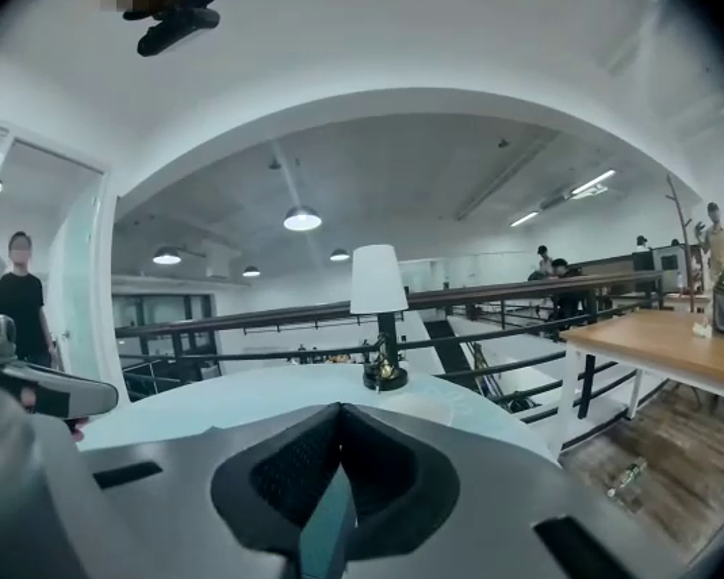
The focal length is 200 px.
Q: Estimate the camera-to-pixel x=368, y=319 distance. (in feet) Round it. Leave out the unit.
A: 20
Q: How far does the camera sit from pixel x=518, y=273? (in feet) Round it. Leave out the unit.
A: 18
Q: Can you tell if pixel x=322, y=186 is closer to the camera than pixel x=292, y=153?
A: No
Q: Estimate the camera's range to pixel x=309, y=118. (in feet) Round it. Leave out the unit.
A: 3
